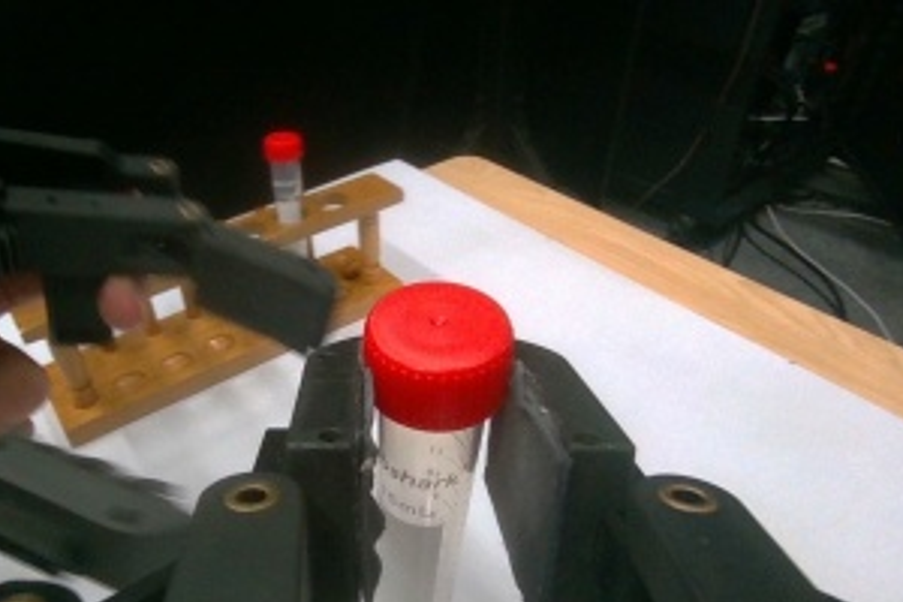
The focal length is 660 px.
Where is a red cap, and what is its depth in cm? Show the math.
Location: (440, 332)
Opposite edges: (365, 356), (513, 356)
Apparent size = 513 - 365 = 148 px
True size ≈ 1.8 cm
Distance = focal length · true size / apparent size = 660 · 1.8 / 148 = 8.0 cm
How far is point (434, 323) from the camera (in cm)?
8.3
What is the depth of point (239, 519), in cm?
5.6
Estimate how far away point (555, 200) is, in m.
0.614
